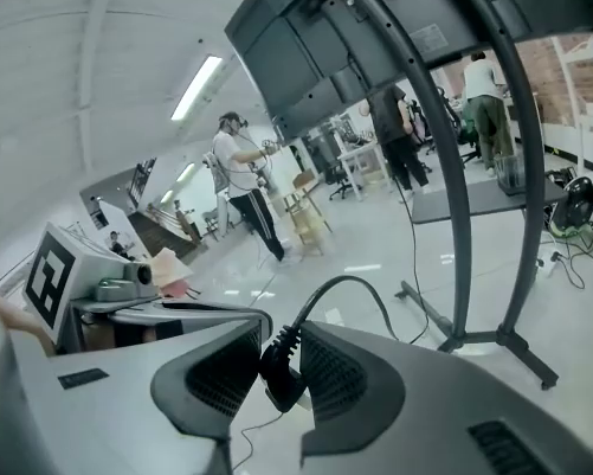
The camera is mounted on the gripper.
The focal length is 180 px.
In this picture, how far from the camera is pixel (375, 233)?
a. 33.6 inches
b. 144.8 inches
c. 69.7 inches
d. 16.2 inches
c. 69.7 inches

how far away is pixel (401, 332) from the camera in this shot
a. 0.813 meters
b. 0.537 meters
a. 0.813 meters

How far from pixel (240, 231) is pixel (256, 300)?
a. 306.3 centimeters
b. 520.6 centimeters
a. 306.3 centimeters

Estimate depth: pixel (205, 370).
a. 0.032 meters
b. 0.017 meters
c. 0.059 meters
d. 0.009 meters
c. 0.059 meters

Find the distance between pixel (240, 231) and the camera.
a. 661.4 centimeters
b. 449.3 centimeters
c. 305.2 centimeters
b. 449.3 centimeters

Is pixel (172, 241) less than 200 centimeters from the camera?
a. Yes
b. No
b. No

